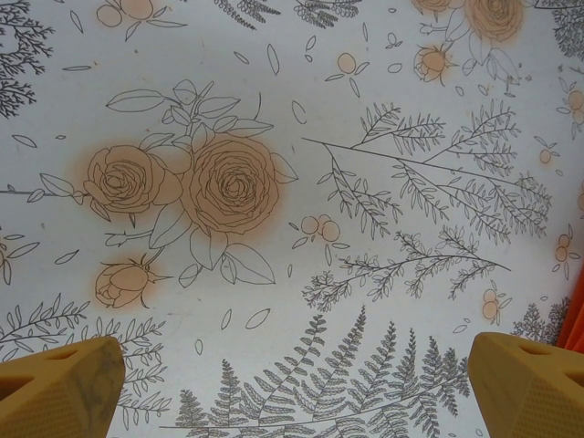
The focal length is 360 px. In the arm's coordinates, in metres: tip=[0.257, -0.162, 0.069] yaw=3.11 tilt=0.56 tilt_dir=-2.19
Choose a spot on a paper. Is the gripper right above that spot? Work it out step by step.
Paper: at (293, 198)
Where the gripper would land: (247, 304)
Offset right in the picture ~ 0.021 m
Offset up in the picture ~ 0.045 m
Picture right, in the arm's axes = (cos(yaw), sin(yaw)) = (cos(3.11), sin(3.11)) = (-1.000, 0.032)
Picture up, in the arm's axes = (-sin(yaw), cos(yaw)) = (-0.032, -1.000)
Move = offset right * picture right + offset up * picture up = 0.021 * (-1.000, 0.032) + 0.045 * (-0.032, -1.000) = (-0.022, -0.044) m
Target = tip + move = (0.257, -0.162) + (-0.022, -0.044) = (0.235, -0.206) m
Distance to move = sqrt((-0.022)**2 + (-0.044)**2) = 0.049 m
Lined up (within 0.02 m)? 0.049 >= 0.02, so no
